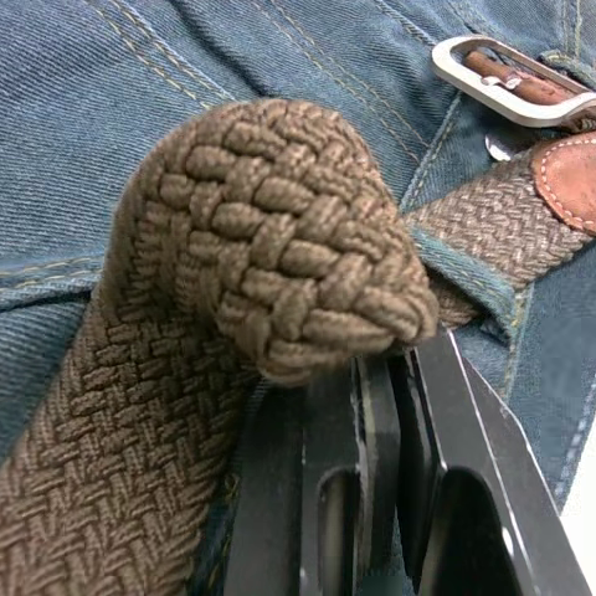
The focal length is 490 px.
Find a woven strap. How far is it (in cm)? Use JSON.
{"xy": [261, 253], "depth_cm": 5.6}
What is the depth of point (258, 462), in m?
0.060
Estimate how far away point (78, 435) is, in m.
0.070
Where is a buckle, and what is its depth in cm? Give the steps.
Pixel: (493, 92)
Edge pixels: (438, 45), (571, 116)
Span in pixels = √((571 − 438)² + (116 − 45)²) = 151 px
Physical span ≈ 4.3 cm
Distance from the camera = focal length × physical span ÷ span in pixels = 490 × 4.3 ÷ 151 = 14.0 cm
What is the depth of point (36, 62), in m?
0.110
